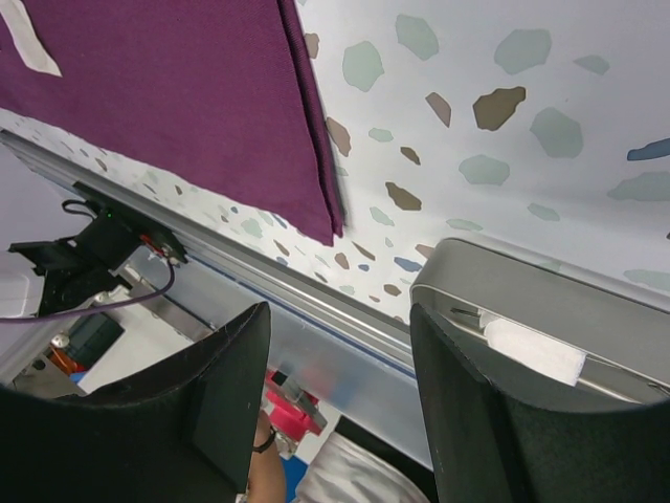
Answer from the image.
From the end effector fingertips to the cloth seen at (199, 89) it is 14.1 cm.
